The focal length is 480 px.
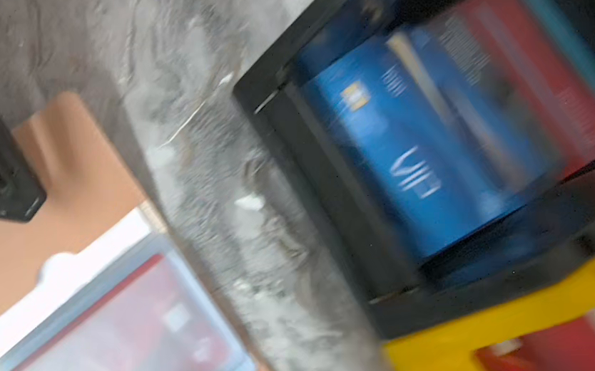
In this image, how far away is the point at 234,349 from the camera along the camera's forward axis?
21.1 cm

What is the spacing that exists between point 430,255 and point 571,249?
6.4 cm

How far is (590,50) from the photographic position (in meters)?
0.284

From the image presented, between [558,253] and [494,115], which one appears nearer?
[558,253]

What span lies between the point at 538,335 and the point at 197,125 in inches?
6.91

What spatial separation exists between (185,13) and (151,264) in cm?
12.8

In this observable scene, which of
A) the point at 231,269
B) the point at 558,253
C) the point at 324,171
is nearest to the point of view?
the point at 558,253

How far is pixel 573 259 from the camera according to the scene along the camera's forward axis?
0.178 meters

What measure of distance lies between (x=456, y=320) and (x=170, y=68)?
0.167 metres

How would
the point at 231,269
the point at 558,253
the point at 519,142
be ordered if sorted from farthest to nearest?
1. the point at 519,142
2. the point at 231,269
3. the point at 558,253

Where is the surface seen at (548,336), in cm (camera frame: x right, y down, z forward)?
(10.2, 6.2, 23.9)

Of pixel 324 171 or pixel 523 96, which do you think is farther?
pixel 523 96

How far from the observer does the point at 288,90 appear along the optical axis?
205mm

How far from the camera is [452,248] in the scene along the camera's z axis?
24.1 centimetres

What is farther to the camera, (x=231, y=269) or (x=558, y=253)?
(x=231, y=269)

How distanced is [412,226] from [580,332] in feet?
0.262

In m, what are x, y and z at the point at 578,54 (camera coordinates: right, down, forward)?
(0.132, -0.061, 0.284)

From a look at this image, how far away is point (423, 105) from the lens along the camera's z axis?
0.243m

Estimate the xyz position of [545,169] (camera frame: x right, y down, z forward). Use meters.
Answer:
(0.106, -0.006, 0.253)

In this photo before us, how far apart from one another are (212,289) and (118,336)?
1.93 inches

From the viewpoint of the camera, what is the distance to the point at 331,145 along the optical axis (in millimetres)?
205

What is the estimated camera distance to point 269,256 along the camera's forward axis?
23.4 centimetres

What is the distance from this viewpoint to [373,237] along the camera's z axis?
0.204 m
